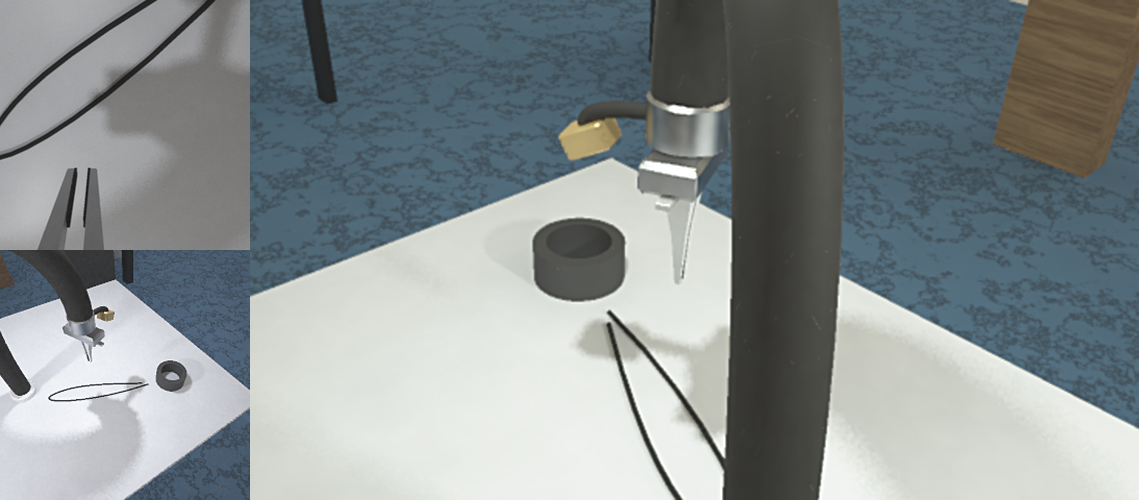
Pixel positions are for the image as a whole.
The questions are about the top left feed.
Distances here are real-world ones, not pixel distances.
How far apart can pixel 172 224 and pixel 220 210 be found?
0.066 meters

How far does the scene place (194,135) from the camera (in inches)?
12.44

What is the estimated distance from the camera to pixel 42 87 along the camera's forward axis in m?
0.280

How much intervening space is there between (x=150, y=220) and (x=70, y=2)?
0.294 metres

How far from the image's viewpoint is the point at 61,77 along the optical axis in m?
0.276

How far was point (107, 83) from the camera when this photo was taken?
0.281 meters

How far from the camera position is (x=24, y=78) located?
0.275 metres

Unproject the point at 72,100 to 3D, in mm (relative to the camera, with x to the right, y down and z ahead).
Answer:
(-57, -27, 289)

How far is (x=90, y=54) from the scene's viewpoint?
0.266m

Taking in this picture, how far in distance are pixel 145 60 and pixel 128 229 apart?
0.800 feet

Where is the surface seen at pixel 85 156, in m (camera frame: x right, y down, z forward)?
(-0.048, 0.038, 0.325)

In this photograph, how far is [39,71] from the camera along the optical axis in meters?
0.272

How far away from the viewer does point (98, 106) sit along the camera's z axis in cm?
29.4

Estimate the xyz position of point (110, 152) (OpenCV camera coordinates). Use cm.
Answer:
(-1.7, 3.2, 32.3)

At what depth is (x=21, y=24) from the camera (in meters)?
0.249
